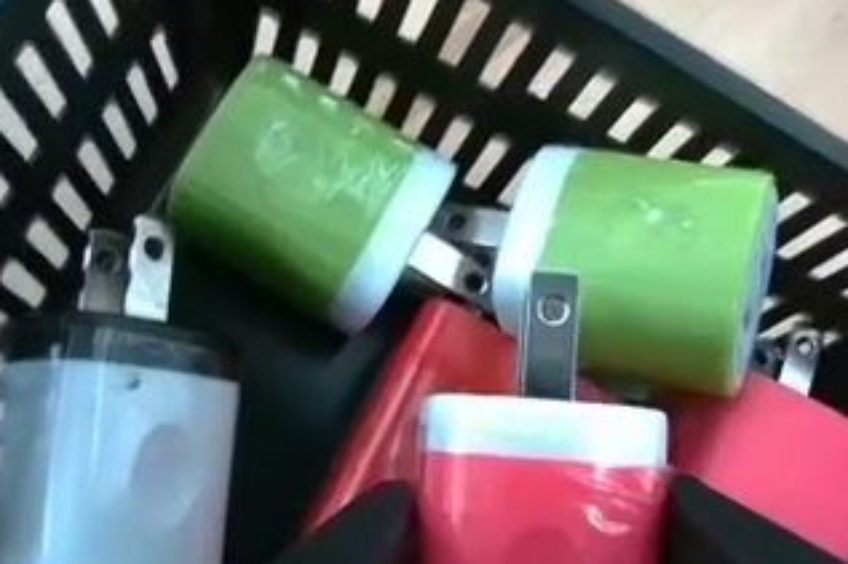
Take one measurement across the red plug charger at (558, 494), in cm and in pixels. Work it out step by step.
True size: about 2.7 cm
Opposite edges: (421, 485), (661, 501)
Size in pixels = sqrt((661 - 421)^2 + (501 - 485)^2) = 241 px
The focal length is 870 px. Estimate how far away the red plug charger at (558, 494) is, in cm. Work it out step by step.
Depth = focal length * true size / size in pixels = 870 * 2.7 / 241 = 9.7 cm
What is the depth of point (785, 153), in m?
0.12
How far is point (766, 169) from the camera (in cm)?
12.2
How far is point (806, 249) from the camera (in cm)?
13.5
